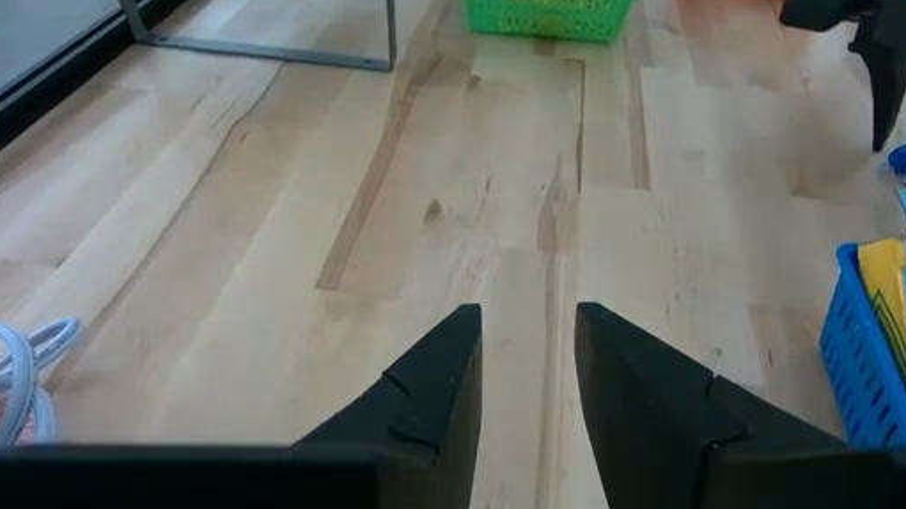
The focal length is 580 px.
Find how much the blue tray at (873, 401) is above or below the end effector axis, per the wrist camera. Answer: 8.1 cm down.
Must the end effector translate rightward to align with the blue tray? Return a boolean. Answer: True
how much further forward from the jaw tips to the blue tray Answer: 8.3 cm.
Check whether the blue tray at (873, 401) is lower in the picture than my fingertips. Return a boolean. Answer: True.
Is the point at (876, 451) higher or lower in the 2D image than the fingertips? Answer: Lower.
